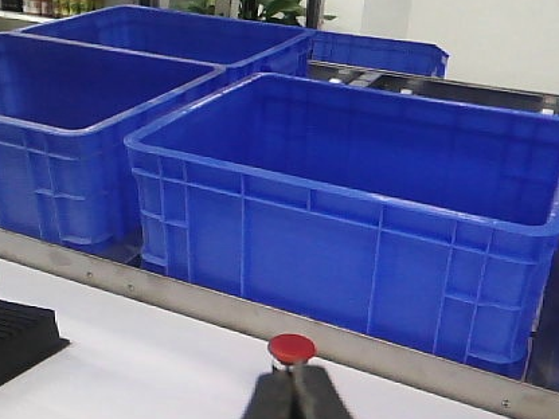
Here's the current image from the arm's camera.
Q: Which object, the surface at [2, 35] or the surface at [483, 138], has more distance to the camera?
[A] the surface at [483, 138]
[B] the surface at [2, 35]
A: [B]
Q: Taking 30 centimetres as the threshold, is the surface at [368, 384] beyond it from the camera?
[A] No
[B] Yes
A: [B]
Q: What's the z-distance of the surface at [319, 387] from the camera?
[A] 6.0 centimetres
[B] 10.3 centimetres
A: [B]
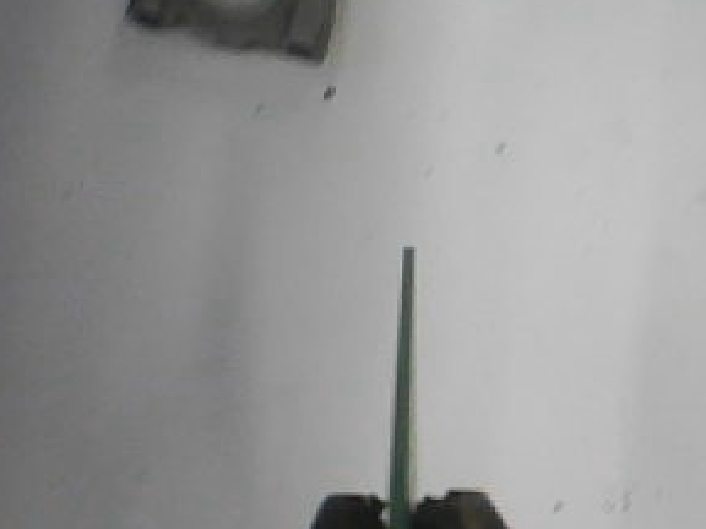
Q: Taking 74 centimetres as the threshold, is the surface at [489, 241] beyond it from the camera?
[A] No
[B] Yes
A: [A]
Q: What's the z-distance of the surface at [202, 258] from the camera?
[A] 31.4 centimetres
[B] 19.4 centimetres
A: [A]
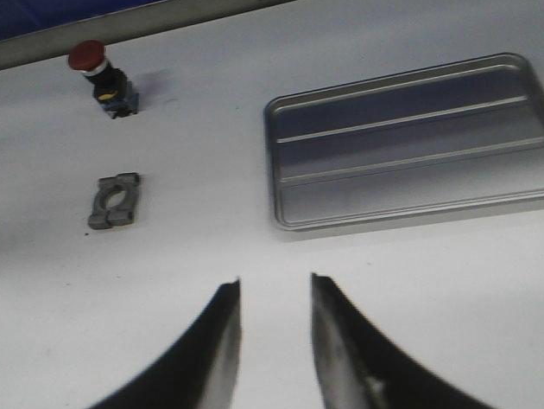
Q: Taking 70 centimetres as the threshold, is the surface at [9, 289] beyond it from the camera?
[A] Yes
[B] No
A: [B]
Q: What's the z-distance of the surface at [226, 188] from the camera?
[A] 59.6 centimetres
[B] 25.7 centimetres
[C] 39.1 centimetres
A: [C]
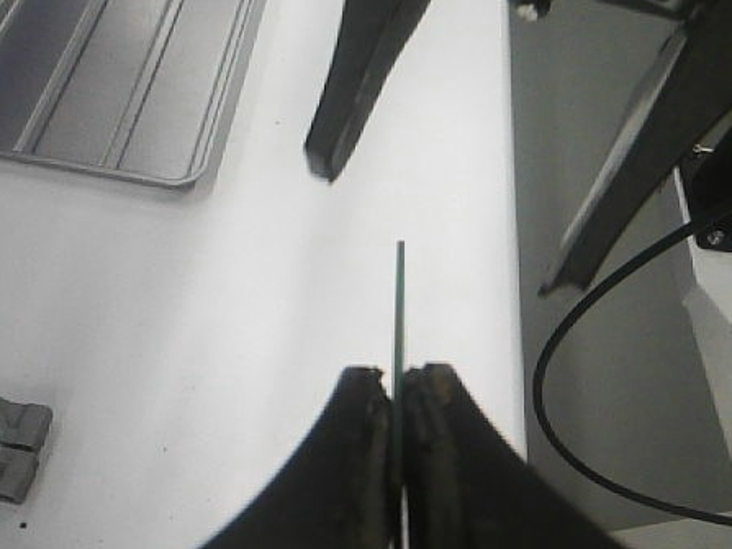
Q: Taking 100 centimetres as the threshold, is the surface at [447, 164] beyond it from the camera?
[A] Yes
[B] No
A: [B]
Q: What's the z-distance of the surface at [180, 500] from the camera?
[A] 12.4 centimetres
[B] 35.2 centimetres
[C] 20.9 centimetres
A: [B]
